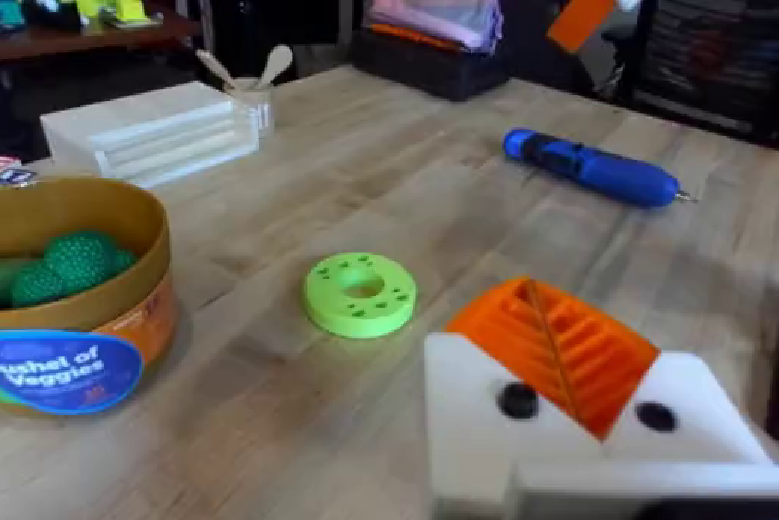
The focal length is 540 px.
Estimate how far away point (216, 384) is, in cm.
35.5
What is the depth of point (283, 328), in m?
0.403
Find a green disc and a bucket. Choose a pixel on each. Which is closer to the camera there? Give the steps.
Green disc: at (359, 283), depth ≈ 43.8 cm
Bucket: at (55, 357), depth ≈ 28.0 cm
Depths: 28.0 < 43.8
Answer: bucket
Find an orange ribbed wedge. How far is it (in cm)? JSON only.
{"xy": [569, 350], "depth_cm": 13.4}
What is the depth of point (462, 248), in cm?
51.1
